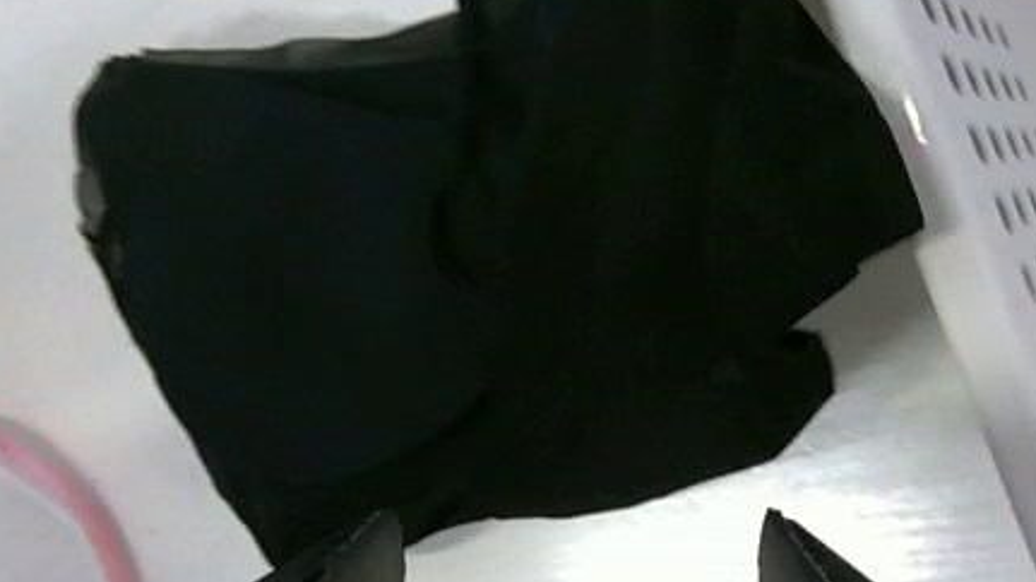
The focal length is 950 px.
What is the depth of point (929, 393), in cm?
22.2
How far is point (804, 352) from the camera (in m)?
0.214
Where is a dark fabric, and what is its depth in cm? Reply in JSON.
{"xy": [455, 270], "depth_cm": 23.3}
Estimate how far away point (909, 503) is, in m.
0.229
